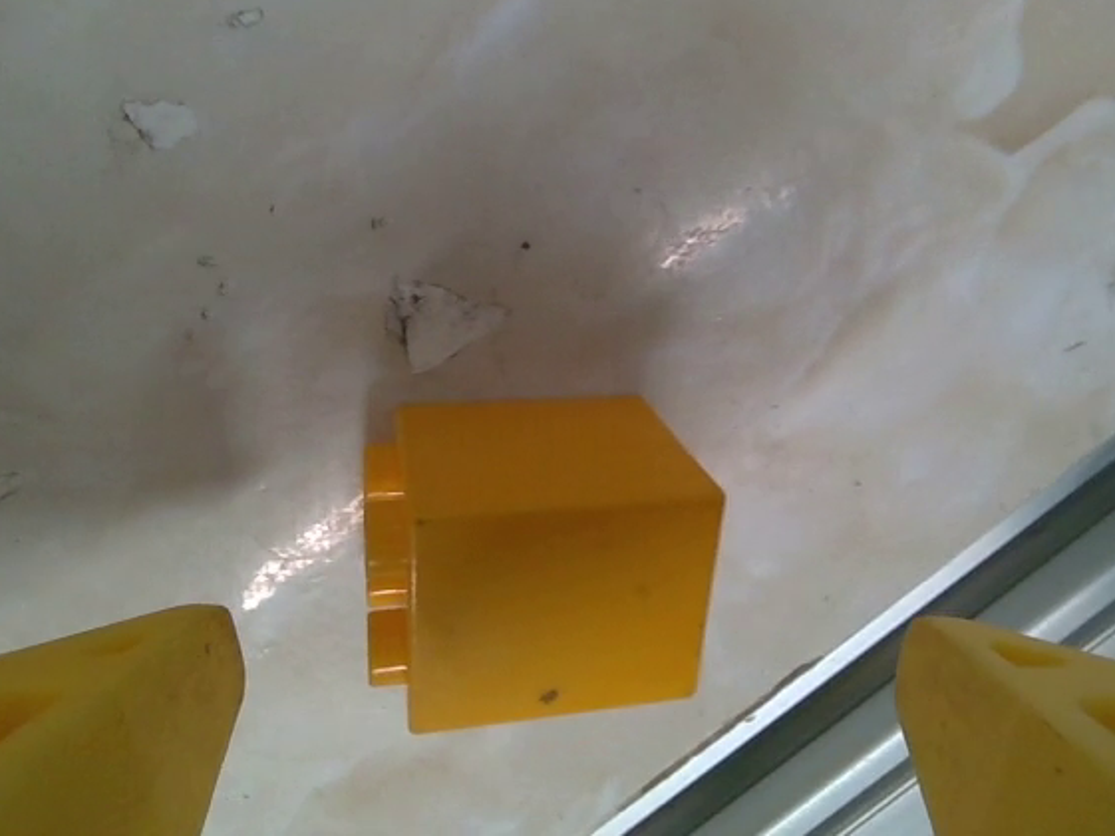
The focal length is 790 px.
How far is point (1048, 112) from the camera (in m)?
0.124
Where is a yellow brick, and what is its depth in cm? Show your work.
Position in the image: (541, 560)
Edges: (365, 570), (717, 559)
Size in pixels = √((717 − 365)² + (570 − 559)²) = 352 px
Real size ≈ 4.3 cm
Distance = focal length × real size / size in pixels = 790 × 4.3 / 352 = 9.7 cm
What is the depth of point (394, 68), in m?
0.099
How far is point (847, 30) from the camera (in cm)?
11.1
